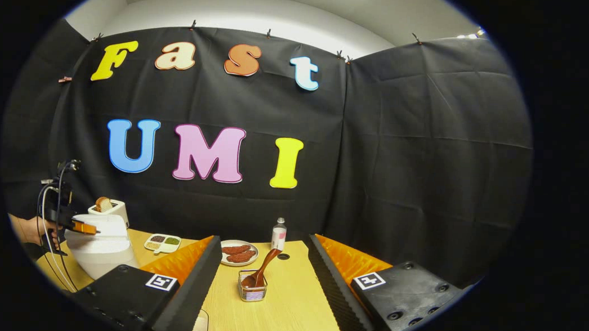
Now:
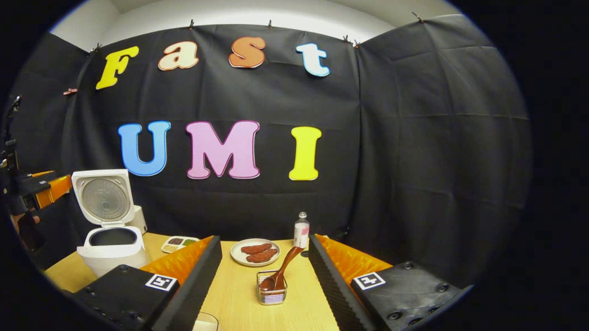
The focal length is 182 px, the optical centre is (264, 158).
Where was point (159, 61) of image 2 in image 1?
[156, 59]
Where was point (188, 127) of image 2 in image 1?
[178, 128]
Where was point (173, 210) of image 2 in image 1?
[155, 209]
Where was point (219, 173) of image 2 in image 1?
[203, 176]
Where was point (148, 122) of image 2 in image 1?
[138, 119]
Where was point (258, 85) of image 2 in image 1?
[249, 94]
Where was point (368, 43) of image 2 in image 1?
[360, 60]
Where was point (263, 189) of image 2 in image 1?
[243, 193]
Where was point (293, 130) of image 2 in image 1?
[277, 140]
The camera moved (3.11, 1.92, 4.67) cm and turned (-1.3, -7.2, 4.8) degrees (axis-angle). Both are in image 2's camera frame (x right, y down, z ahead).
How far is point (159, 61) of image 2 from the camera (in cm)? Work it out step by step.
In image 1: (156, 59)
Lens distortion: too large to triangulate
Estimated depth ≈ 76.3 cm
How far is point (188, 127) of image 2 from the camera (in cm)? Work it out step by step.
In image 1: (178, 128)
Lens distortion: too large to triangulate
Estimated depth ≈ 82.2 cm
